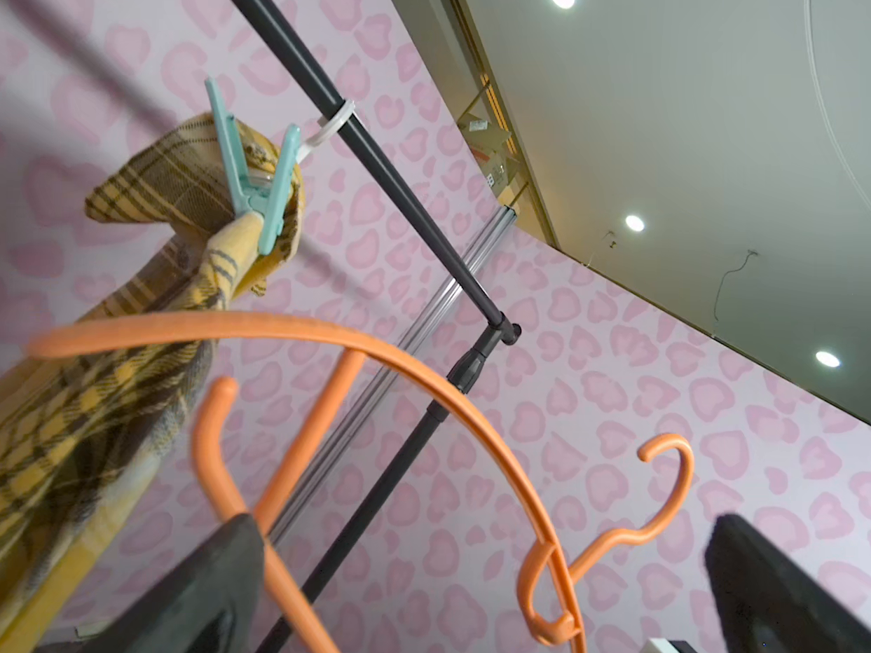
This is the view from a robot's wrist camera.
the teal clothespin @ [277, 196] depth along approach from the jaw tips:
138 mm.
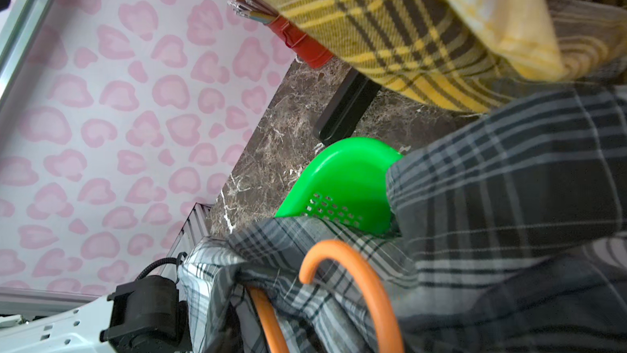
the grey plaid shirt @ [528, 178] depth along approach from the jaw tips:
40 mm.
